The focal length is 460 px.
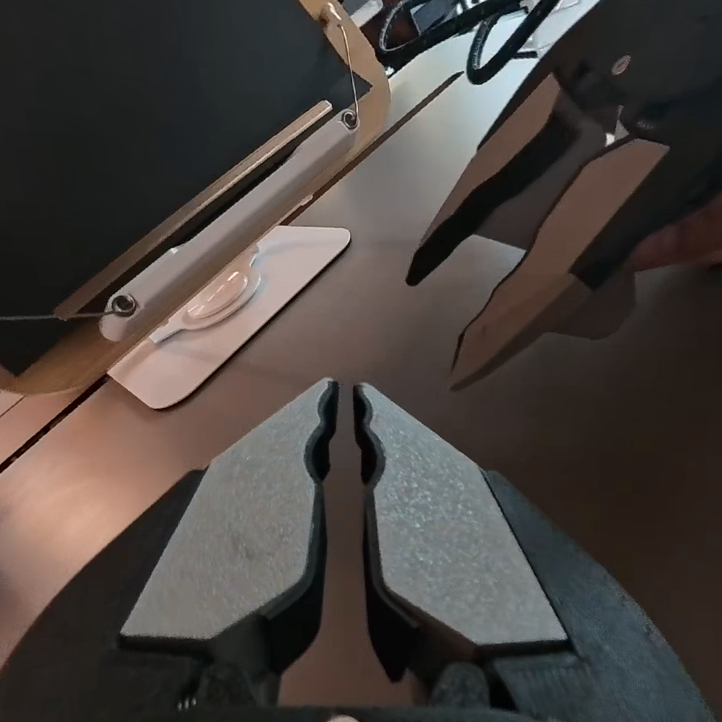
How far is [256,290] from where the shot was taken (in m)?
0.411

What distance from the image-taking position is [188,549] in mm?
73

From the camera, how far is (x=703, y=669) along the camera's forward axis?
0.120 m

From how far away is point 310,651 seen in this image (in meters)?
0.163

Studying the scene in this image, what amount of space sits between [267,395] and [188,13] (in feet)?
0.757

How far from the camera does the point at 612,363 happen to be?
0.695 feet

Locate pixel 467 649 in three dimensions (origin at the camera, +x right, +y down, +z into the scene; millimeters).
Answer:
(15, 40, 58)

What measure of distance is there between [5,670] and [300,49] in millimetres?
364

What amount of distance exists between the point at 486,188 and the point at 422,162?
0.285 m

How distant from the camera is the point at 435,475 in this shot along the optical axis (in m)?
0.091

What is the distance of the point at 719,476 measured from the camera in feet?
0.519

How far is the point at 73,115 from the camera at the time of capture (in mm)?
264

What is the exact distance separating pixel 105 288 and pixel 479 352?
0.643ft

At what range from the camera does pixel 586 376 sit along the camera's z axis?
21.2cm

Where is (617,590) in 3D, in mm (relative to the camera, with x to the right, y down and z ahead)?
(40, 36, 68)

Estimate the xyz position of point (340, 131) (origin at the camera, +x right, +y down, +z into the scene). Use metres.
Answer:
(-0.014, -0.142, 0.317)

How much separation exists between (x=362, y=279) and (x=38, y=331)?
213 mm

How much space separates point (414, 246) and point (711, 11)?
0.223 metres
